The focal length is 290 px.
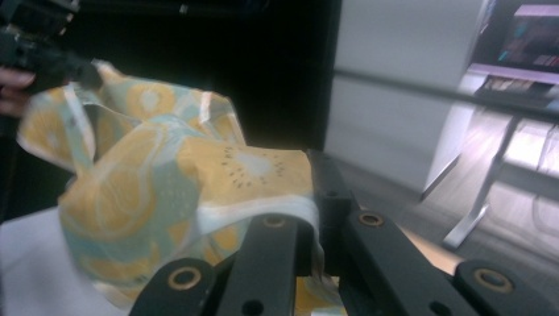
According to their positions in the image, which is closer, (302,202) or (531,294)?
(531,294)

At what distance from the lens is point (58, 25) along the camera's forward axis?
303mm

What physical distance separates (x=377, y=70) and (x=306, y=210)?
1805 millimetres

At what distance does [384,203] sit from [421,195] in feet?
0.88

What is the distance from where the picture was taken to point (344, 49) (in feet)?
5.85

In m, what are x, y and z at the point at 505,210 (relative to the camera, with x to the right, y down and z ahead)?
(1.363, 0.316, 1.710)

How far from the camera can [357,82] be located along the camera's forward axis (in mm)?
1811

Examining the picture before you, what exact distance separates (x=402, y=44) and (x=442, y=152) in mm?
709

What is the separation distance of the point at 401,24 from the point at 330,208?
5.781ft

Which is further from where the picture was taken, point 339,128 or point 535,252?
point 339,128

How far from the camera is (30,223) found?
0.52 metres

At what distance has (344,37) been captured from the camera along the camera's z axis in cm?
175.7

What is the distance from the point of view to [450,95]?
1515 millimetres

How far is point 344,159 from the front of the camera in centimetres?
205.7

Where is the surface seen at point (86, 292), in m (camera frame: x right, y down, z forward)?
(-0.276, 0.195, 0.408)

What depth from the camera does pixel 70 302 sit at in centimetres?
39.4

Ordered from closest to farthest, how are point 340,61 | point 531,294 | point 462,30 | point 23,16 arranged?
point 531,294 → point 23,16 → point 462,30 → point 340,61

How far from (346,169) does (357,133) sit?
0.27 metres

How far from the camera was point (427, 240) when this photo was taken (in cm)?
144.7

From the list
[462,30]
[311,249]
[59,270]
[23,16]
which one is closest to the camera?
[311,249]

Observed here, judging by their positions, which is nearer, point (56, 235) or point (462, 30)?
point (56, 235)

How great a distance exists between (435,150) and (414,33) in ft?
2.18

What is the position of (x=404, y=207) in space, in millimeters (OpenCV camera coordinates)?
(740, 295, 1691)
